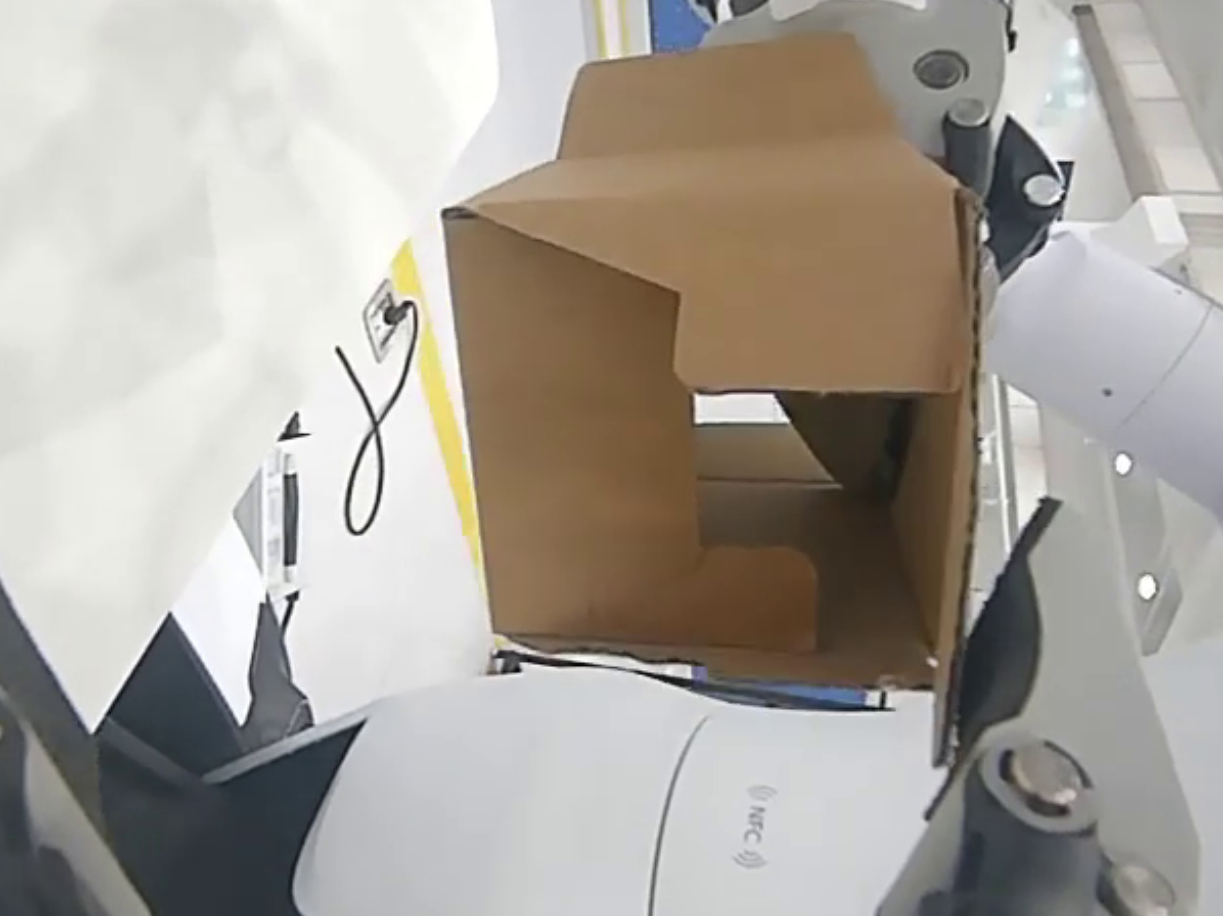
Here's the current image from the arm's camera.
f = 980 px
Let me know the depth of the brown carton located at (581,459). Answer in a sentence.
Looking through the camera, the brown carton located at (581,459) is about 16.5 cm away.

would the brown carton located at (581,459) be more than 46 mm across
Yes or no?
yes

